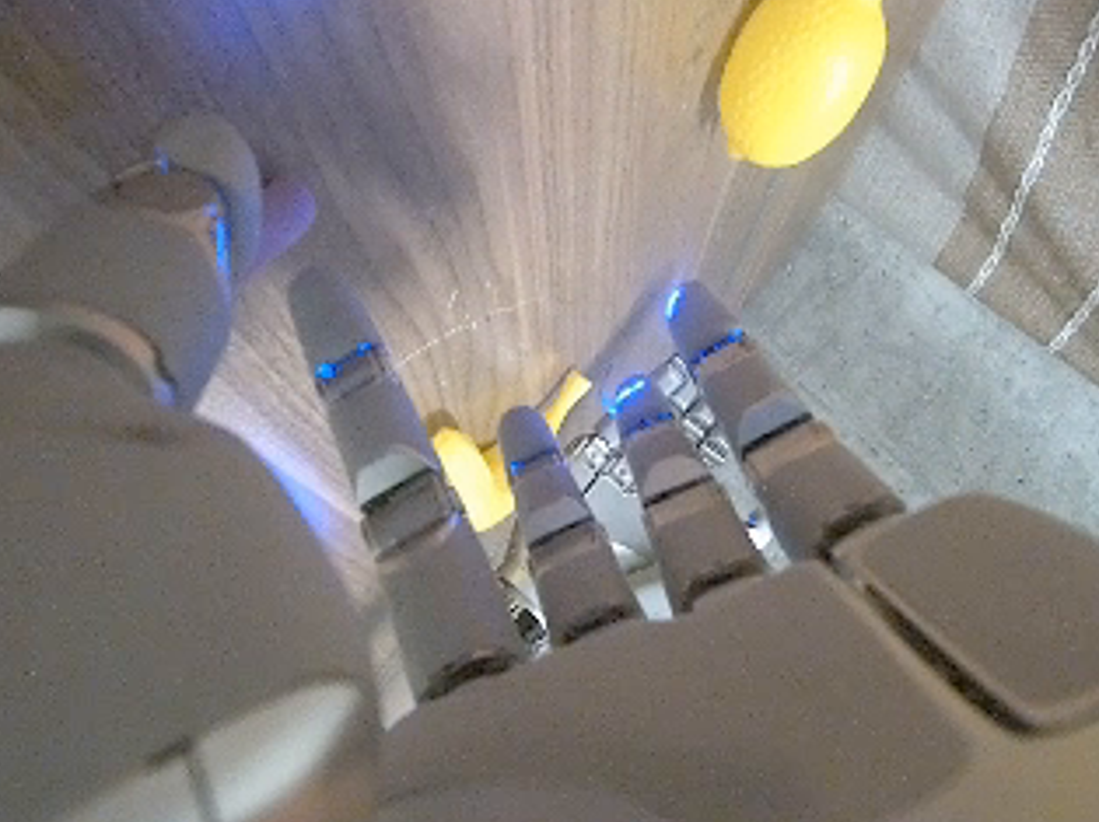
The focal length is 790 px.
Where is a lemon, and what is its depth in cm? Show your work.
Position in the image: (817, 33)
Endpoints: (751, 19), (867, 91)
Apparent size = sqrt((867 - 751)^2 + (91 - 19)^2) = 137 px
Physical size ≈ 5.1 cm
Distance = focal length * physical size / apparent size = 790 * 5.1 / 137 = 29.4 cm
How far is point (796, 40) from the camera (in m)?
0.28
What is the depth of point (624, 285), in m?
0.43
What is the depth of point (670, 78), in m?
0.28
